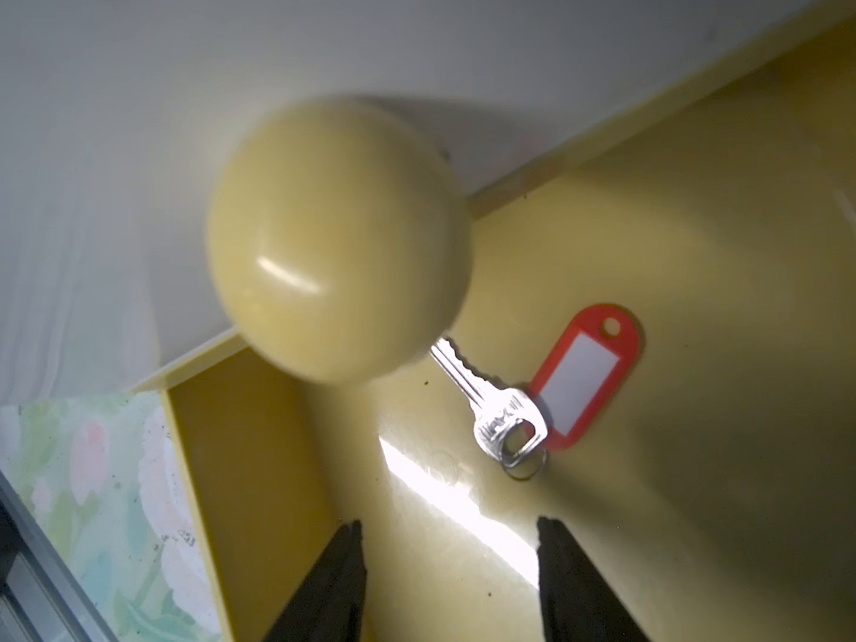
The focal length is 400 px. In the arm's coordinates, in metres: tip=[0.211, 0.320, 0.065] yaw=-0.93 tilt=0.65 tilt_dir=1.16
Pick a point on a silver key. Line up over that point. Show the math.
Silver key: pixel (503, 409)
Going straight down, the gripper lands at: (490, 477)
Gap right in the picture: about 0.005 m
Gap up in the picture: about 0.023 m
Picture right, in the arm's axes = (cos(yaw), sin(yaw)) = (cos(-0.93), sin(-0.93)) = (0.598, -0.802)
Picture up, in the arm's axes = (-sin(yaw), cos(yaw)) = (0.802, 0.598)
Move = gap right * picture right + gap up * picture up = 0.005 * (0.598, -0.802) + 0.023 * (0.802, 0.598) = (0.021, 0.010) m
New position = tip + move = (0.211, 0.320) + (0.021, 0.010) = (0.232, 0.330) m
Length of the move = sqrt(0.021^2 + 0.010^2) = 0.023 m
Lined up to begin with (within 0.02 m)? 0.023 >= 0.02, so no
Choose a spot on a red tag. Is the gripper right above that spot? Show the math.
Red tag: pixel (594, 355)
Going straight down, the gripper lands at: (490, 477)
Gap right in the picture: about 0.035 m
Gap up in the picture: about 0.040 m
Picture right, in the arm's axes = (cos(yaw), sin(yaw)) = (cos(-0.93), sin(-0.93)) = (0.598, -0.802)
Picture up, in the arm's axes = (-sin(yaw), cos(yaw)) = (0.802, 0.598)
Move = gap right * picture right + gap up * picture up = 0.035 * (0.598, -0.802) + 0.040 * (0.802, 0.598) = (0.053, -0.004) m
New position = tip + move = (0.211, 0.320) + (0.053, -0.004) = (0.264, 0.316) m
Length of the move = sqrt(0.053^2 + (-0.004)^2) = 0.053 m
Lined up (within 0.02 m)? 0.053 >= 0.02, so no
